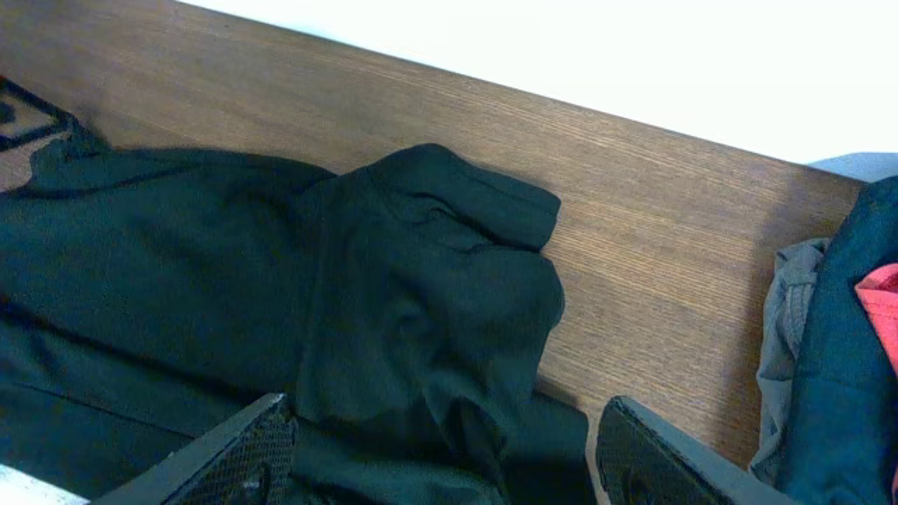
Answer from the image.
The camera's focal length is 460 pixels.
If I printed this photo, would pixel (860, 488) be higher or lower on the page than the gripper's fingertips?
lower
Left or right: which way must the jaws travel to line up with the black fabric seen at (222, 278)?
left
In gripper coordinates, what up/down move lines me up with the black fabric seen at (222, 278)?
down 4.4in
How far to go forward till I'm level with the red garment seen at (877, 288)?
7.0in
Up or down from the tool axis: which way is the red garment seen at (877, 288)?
down
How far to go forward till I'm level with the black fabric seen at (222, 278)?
10.7in
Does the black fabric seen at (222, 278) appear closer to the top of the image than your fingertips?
yes
